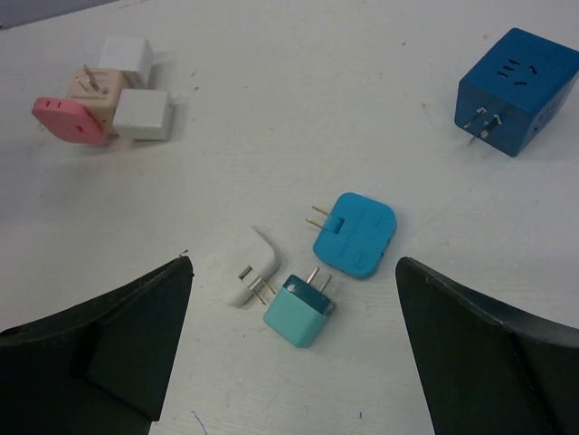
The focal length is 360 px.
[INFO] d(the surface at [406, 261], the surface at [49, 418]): 118 mm.
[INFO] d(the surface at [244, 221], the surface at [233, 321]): 95 mm.
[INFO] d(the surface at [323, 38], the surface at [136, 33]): 304 mm.
